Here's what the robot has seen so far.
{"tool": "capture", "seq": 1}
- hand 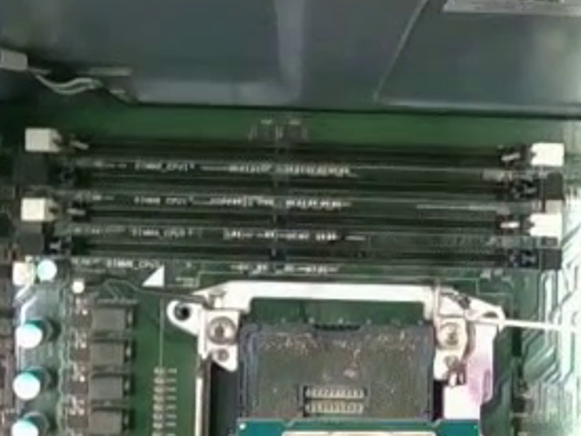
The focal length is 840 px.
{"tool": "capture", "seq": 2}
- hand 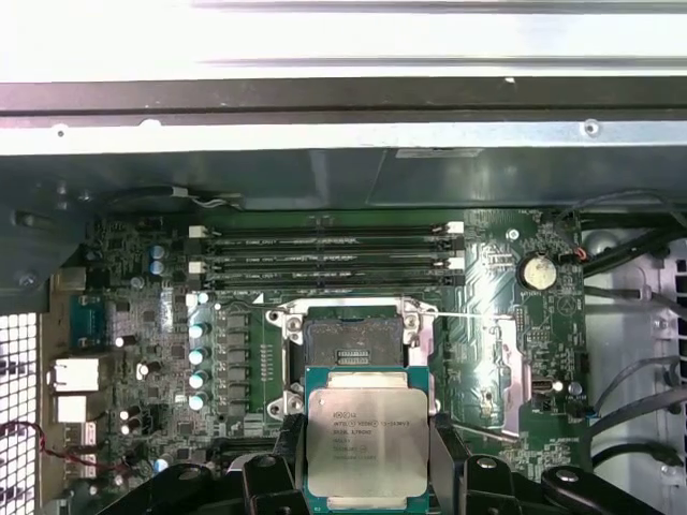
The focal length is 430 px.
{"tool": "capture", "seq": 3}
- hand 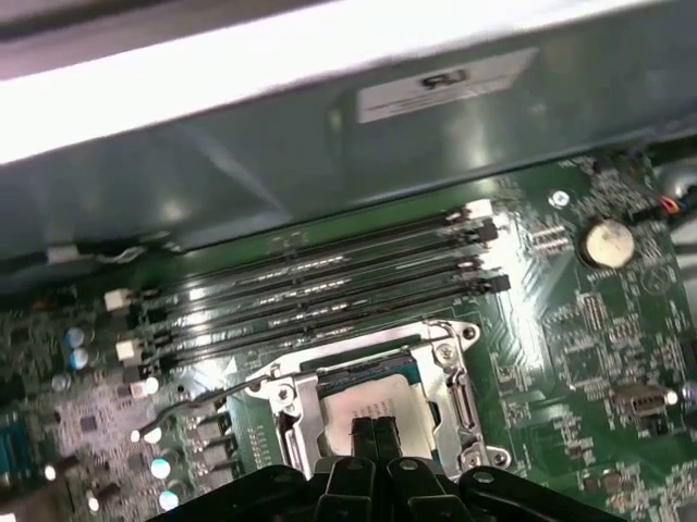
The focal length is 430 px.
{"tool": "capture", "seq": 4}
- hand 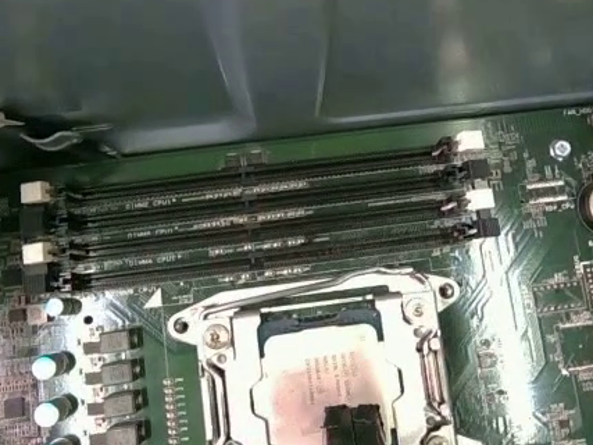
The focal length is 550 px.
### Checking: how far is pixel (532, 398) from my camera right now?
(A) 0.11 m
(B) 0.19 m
(B)

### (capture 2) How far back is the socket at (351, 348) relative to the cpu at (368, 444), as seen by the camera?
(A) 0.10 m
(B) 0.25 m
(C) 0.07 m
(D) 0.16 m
(A)

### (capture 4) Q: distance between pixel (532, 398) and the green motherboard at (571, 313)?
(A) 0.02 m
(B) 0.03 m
(B)

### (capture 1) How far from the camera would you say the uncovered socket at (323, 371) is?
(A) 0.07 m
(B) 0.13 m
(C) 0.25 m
(C)

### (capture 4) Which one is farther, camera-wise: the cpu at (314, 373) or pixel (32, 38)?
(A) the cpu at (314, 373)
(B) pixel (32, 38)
(A)

